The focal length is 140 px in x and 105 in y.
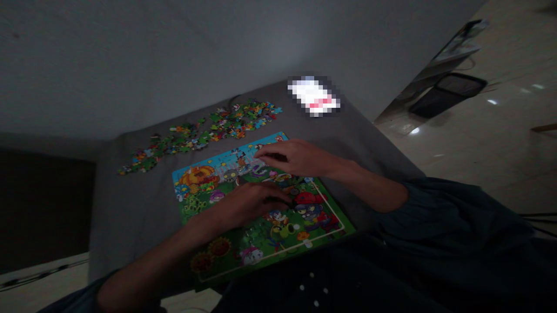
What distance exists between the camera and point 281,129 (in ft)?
1.13

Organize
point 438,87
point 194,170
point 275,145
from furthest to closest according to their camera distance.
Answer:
point 438,87 → point 194,170 → point 275,145

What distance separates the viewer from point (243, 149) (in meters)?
0.34

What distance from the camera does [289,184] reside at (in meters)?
0.29

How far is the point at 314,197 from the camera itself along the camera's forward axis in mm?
267

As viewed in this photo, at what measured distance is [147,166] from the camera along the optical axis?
359 millimetres

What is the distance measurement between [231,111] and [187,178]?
0.26 m

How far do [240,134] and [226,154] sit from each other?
0.08 m

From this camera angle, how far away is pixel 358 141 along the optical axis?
30.7 cm

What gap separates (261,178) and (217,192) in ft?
0.34

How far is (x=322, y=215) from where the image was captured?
25.1 cm

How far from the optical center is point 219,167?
0.33 m

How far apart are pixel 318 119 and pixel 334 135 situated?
0.07m

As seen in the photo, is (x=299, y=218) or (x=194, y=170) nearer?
(x=299, y=218)

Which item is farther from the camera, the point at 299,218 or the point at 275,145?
the point at 299,218

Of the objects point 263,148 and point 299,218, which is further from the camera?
point 299,218

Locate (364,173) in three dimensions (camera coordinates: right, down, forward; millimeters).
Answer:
(118, 31, 201)

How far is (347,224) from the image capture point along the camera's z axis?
9.50 inches

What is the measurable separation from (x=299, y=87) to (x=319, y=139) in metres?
0.20

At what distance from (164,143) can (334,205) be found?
0.47 meters

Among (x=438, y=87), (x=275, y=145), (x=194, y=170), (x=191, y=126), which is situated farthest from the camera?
(x=438, y=87)

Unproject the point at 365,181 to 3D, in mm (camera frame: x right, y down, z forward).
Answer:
(116, 45, 195)

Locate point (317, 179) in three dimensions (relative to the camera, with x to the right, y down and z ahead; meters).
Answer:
(0.070, 0.060, 0.282)
